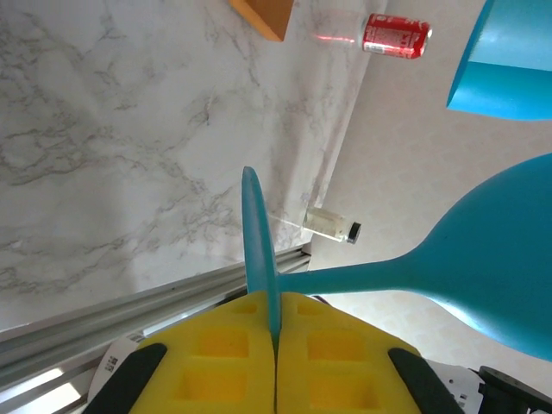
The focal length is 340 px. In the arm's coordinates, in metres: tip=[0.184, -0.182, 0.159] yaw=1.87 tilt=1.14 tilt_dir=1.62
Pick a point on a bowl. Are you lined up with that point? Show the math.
Bowl: at (492, 267)
Going straight down, the gripper lands: left of the picture
Gap right in the picture ~ 0.047 m
Gap up in the picture ~ -0.004 m
Picture right, in the arm's axes = (cos(yaw), sin(yaw)) = (cos(1.87), sin(1.87)) = (-0.295, 0.956)
Picture up, in the arm's axes = (-sin(yaw), cos(yaw)) = (-0.956, -0.295)
Move = gap right * picture right + gap up * picture up = 0.047 * (-0.295, 0.956) + (-0.004) * (-0.956, -0.295) = (-0.010, 0.046) m
Target = tip + move = (0.184, -0.182) + (-0.010, 0.046) = (0.174, -0.136) m
Distance to move = sqrt((-0.010)**2 + 0.046**2) = 0.047 m
Lined up (within 0.02 m)? 0.047 >= 0.02, so no
